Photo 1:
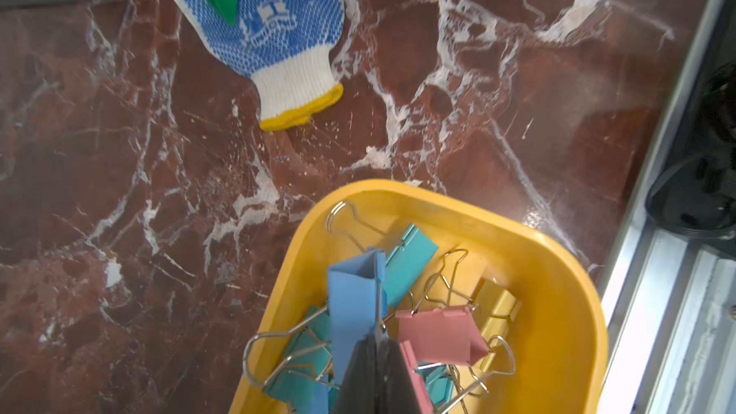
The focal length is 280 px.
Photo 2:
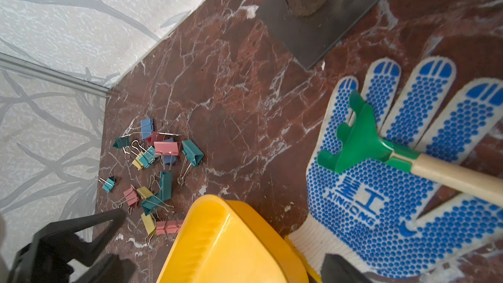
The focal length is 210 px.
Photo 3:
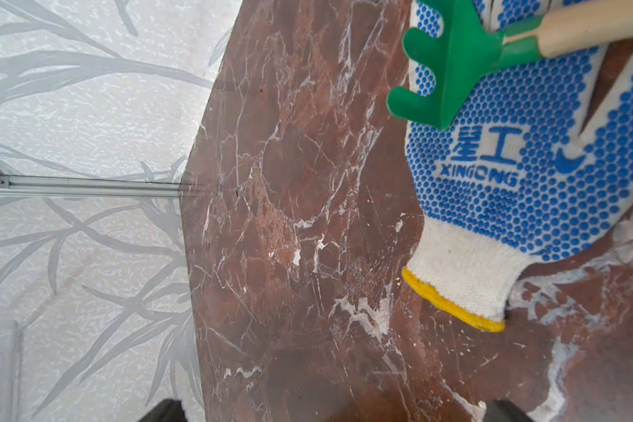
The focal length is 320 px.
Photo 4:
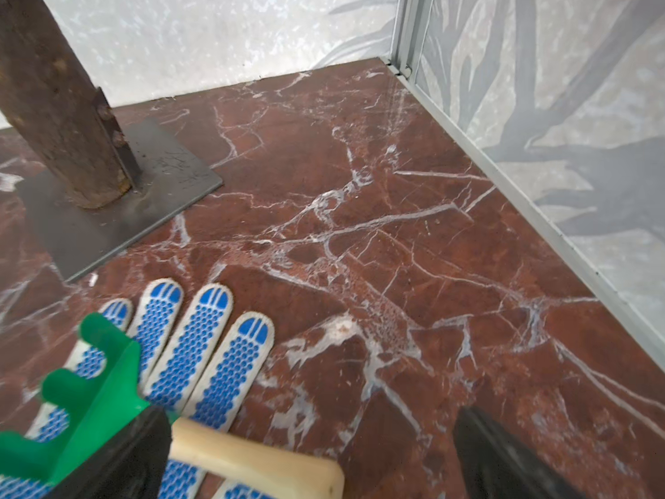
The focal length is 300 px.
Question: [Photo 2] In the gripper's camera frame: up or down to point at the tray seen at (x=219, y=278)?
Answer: Down

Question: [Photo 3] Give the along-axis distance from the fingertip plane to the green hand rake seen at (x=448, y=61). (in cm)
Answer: 14.8 cm

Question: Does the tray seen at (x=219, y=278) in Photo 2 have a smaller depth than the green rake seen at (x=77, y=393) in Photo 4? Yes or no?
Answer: No

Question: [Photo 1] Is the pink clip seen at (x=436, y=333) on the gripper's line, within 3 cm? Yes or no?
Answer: No

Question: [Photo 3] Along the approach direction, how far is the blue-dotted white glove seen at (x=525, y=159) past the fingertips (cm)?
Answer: 9.7 cm

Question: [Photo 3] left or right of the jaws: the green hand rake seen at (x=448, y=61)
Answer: Right

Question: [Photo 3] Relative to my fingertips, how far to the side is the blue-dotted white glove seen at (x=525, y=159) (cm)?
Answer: Right by 9.7 cm

